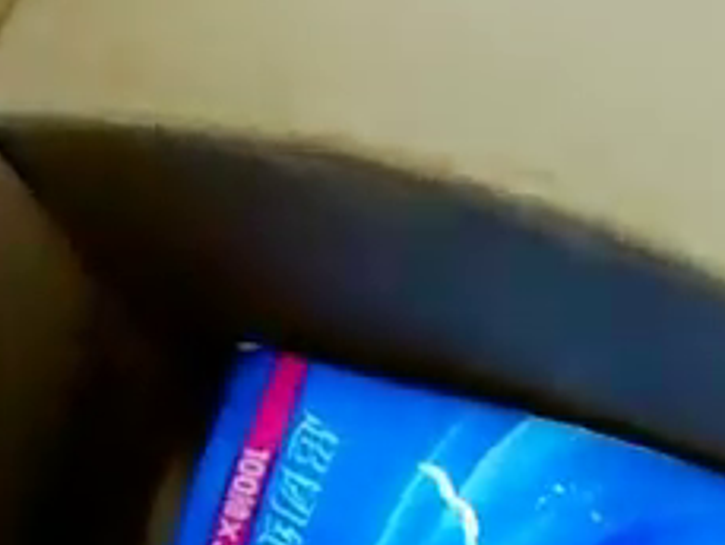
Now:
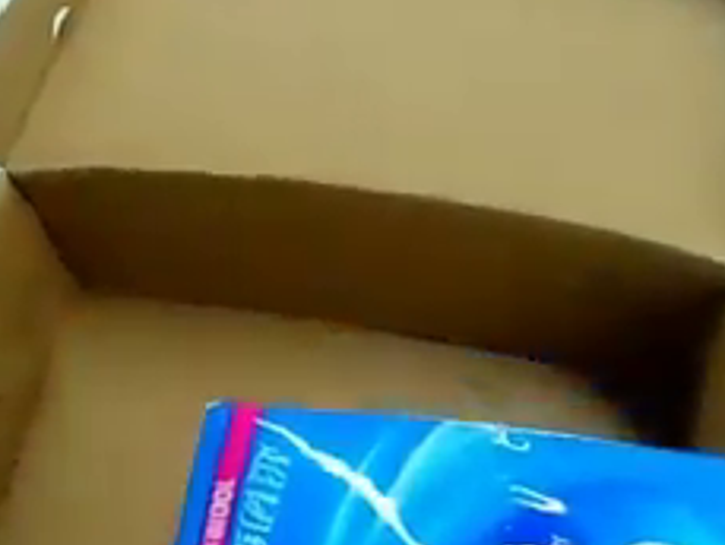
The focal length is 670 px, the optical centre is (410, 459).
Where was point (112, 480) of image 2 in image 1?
out of view
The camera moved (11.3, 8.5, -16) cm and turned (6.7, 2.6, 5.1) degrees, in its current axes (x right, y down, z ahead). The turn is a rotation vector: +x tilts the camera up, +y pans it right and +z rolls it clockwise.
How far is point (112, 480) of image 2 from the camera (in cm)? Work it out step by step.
Same point in image 1: out of view, so can't triangulate
Depth: about 26.5 cm
